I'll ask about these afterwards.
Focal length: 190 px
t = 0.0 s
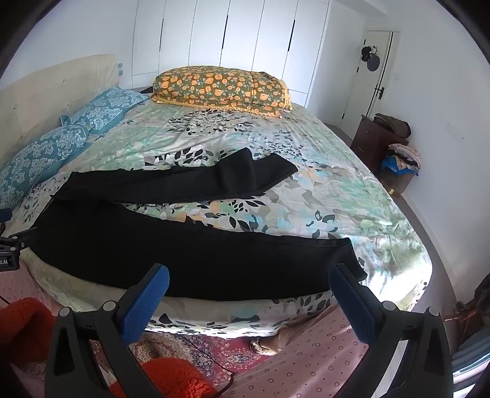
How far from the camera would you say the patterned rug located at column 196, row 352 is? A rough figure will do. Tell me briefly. Somewhere near 539 mm.
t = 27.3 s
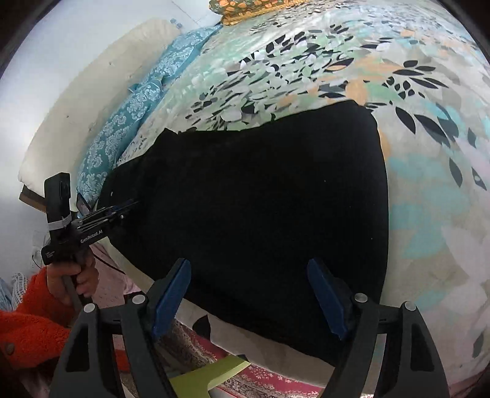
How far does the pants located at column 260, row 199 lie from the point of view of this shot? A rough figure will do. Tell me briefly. Roughly 155 mm from the viewpoint.
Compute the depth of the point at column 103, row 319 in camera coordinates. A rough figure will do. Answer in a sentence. That's 55 mm.
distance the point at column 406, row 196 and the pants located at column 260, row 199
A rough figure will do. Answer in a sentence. That's roughly 116 mm.
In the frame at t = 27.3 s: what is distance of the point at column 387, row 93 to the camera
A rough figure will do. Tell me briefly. Close to 130 mm.
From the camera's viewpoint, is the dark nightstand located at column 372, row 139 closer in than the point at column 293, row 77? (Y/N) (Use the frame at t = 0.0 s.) Y.
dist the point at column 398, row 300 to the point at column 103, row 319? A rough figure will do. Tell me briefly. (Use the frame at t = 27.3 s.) Around 157 mm.
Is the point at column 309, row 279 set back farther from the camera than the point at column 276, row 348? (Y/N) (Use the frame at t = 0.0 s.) N.
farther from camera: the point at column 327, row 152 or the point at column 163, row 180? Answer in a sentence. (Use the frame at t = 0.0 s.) The point at column 327, row 152 is more distant.
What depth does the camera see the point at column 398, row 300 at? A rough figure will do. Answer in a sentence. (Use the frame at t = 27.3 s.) The point at column 398, row 300 sits about 77 mm away.
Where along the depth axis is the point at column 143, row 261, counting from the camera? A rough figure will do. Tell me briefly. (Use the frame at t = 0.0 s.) 328 mm or so.
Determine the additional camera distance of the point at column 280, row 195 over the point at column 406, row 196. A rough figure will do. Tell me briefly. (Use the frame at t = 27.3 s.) 50 mm.
